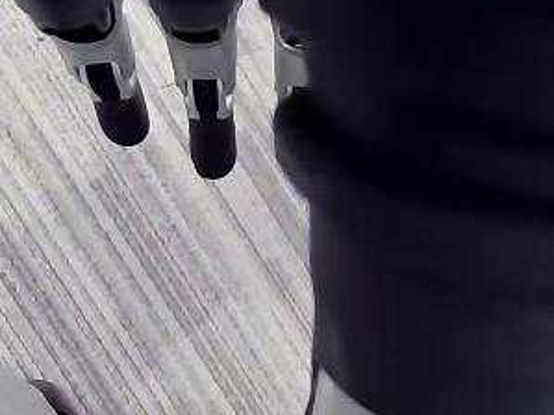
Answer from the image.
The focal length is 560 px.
the spot at pixel <102, 171> depth (from camera):
0.581 meters
the spot at pixel <119, 269> depth value:
0.557 meters
lens-to-spot at pixel <191, 365> distance:
0.555 meters
which nearer the spot at pixel <43, 365> or the spot at pixel <45, 71>:
the spot at pixel <43, 365>
